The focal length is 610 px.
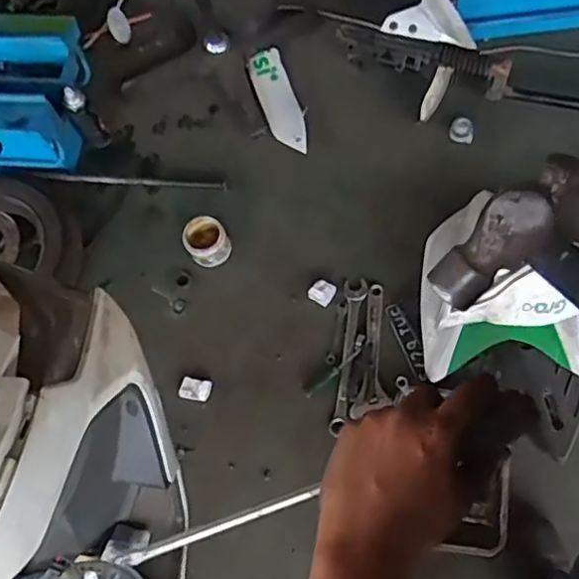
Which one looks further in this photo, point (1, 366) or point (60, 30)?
point (60, 30)

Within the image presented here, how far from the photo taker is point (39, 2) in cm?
193.6

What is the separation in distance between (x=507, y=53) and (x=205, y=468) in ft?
4.48

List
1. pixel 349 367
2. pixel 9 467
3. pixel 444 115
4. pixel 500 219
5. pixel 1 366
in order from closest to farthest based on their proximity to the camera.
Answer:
pixel 500 219 → pixel 9 467 → pixel 1 366 → pixel 349 367 → pixel 444 115

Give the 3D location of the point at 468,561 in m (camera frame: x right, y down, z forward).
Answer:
(0.375, 0.572, 1.213)

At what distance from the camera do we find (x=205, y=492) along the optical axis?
4.545 feet

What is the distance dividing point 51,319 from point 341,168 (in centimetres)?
107.9

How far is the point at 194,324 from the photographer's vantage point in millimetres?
1560

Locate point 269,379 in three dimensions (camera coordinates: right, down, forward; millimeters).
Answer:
(-47, 222, 1492)

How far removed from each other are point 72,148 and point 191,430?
0.83 m

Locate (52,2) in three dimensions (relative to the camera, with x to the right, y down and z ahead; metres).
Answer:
(-0.672, -0.814, 1.929)

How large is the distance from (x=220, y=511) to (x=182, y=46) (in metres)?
1.36

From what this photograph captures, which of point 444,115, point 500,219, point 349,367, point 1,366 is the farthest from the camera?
point 444,115

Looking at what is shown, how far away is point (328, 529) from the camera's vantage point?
34.0cm

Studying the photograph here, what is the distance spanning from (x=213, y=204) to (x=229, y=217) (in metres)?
0.06

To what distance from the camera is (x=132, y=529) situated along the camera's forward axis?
0.99 m

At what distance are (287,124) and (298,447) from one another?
86.8cm

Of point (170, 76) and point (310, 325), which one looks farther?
point (170, 76)

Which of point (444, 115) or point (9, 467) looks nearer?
point (9, 467)

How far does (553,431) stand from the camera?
1303 mm

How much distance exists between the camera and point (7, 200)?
166.2 centimetres

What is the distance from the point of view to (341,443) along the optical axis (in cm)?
37.3

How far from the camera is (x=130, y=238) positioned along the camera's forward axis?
1662mm
